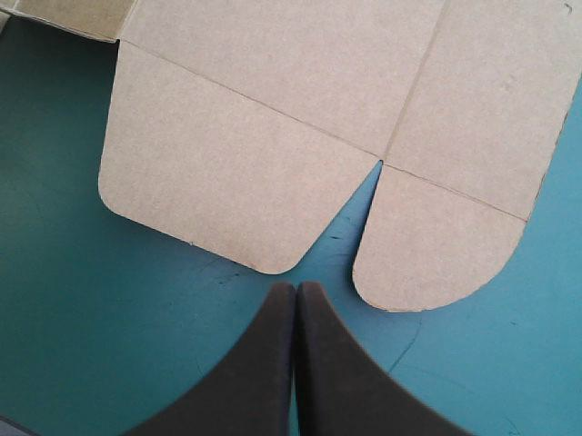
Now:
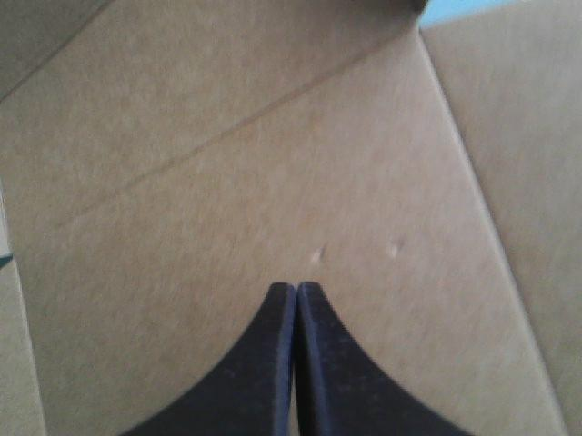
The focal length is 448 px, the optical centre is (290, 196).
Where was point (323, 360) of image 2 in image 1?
on the gripper
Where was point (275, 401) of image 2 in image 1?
on the gripper
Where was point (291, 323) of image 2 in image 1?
on the gripper
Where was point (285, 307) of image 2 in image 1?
on the gripper
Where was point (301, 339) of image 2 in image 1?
on the gripper
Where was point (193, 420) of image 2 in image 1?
on the gripper
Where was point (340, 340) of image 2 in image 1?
on the gripper
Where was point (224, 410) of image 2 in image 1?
on the gripper
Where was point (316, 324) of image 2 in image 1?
on the gripper
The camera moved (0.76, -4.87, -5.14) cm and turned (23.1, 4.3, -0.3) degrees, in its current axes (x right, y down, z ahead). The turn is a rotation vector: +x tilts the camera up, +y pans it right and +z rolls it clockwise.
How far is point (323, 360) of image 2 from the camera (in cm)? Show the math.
Same point in image 1: it moves with the camera, so can't triangulate
Depth ~ 8.2 cm
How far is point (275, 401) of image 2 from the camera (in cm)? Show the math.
Same point in image 1: it moves with the camera, so can't triangulate
Depth ~ 6.8 cm
